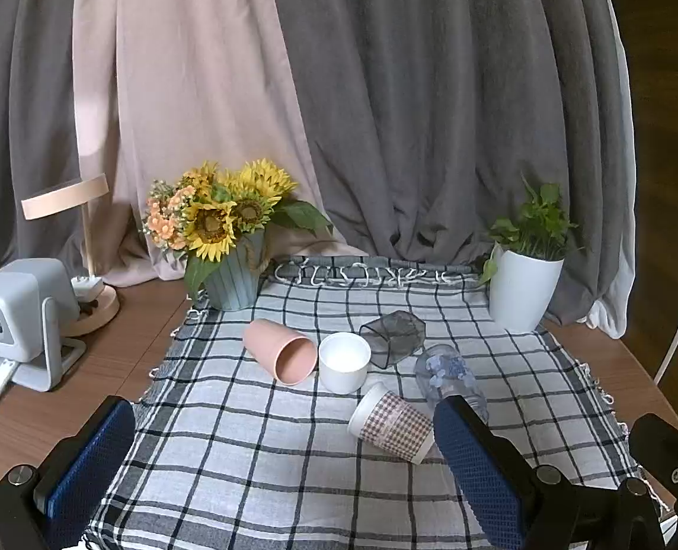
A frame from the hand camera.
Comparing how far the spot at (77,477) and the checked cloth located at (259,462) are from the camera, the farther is the checked cloth located at (259,462).
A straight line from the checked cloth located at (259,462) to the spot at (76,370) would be 0.367m long.
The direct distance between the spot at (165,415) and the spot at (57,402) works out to 0.193m.
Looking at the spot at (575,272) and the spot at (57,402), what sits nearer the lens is the spot at (57,402).
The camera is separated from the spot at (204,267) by 0.533m.
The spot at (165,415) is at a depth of 0.410m.
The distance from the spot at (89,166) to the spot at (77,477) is 0.801m.
